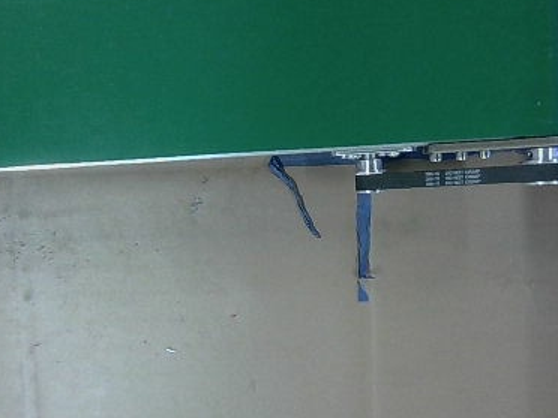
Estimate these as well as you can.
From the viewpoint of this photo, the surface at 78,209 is 19.7 in away.
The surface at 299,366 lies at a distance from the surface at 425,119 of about 7.9 in.
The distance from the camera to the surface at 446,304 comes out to 19.2 in.
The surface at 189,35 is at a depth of 16.4 in.
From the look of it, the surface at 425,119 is 16.0 in from the camera.
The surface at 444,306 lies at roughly 19.2 in from the camera.
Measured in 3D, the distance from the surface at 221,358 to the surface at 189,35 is 8.9 in.
